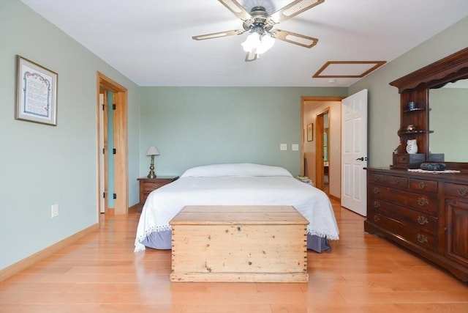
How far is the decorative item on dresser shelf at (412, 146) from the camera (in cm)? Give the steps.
Opposite edges: (412, 139), (412, 154)
Physical span ≈ 16.0 cm
Apparent span = 154 − 139 = 15 px
Focal length ≈ 240 px
Depth = focal length × physical span / apparent span = 240 × 16.0 / 15 = 256.0 cm
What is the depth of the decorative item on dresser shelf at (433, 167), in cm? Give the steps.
Opposite edges: (419, 166), (446, 166)
Physical span ≈ 24.4 cm
Apparent span = 446 − 419 = 27 px
Depth = focal length × physical span / apparent span = 240 × 24.4 / 27 = 216.9 cm
